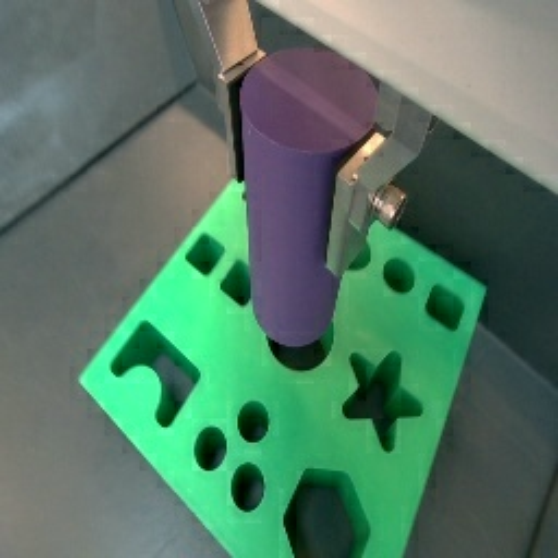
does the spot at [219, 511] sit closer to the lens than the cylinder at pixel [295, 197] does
nope
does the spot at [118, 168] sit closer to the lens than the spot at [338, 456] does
nope
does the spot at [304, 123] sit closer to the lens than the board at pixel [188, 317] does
yep
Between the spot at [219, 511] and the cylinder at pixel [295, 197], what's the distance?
16.0 cm
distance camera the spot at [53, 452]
27.2 cm
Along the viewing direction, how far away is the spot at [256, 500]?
24.5 cm
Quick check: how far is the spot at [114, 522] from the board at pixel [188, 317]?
12.6 cm
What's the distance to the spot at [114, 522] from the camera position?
25.1 cm
